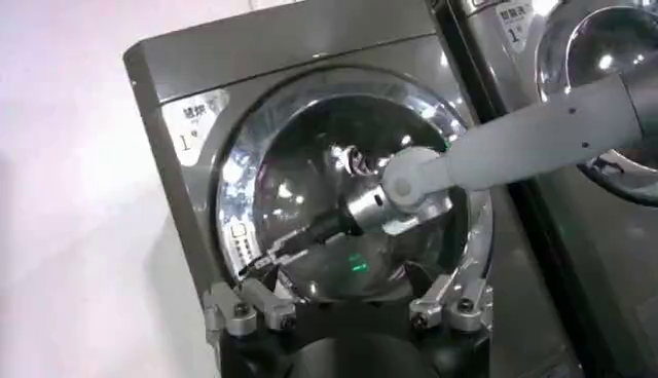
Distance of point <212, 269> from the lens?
59.4 cm.

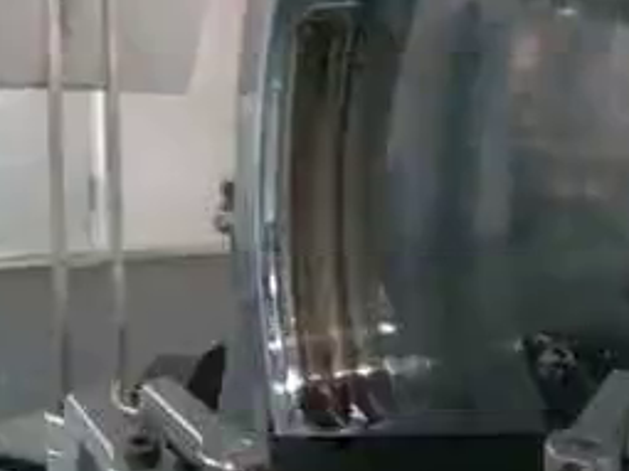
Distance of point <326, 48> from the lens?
40.0 cm.

